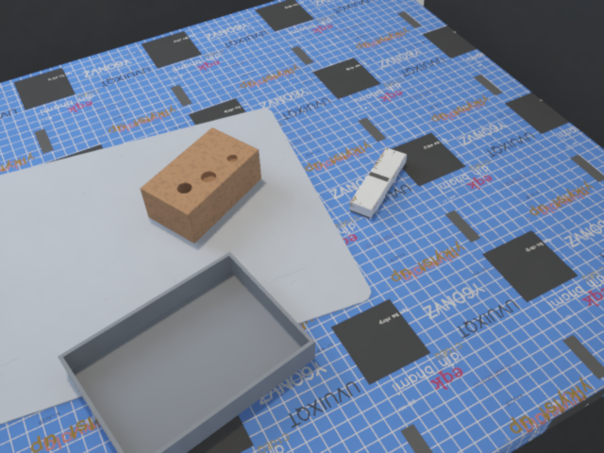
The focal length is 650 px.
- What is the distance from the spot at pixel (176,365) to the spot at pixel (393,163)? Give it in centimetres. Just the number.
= 30.0
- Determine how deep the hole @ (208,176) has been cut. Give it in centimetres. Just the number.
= 0.6
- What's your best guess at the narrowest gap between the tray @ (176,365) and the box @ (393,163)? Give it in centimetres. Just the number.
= 13.2
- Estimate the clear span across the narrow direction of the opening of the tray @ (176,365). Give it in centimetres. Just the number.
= 11.4
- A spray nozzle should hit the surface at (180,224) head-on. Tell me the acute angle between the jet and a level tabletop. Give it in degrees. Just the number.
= 0
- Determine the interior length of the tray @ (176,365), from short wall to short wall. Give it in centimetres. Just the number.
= 16.1
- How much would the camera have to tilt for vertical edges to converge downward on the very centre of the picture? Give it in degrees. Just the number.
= 41
